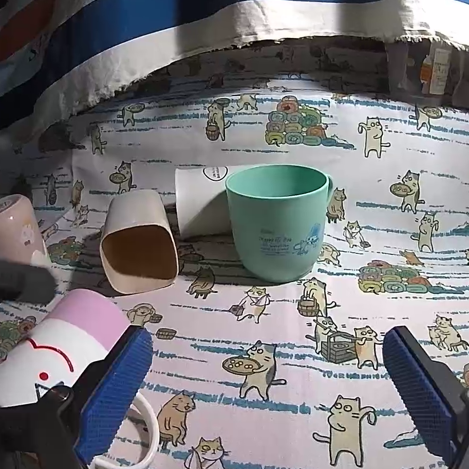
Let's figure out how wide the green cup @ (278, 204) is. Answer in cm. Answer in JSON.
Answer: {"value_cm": 8.1}
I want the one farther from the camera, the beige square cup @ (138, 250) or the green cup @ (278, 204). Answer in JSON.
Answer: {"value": "beige square cup"}
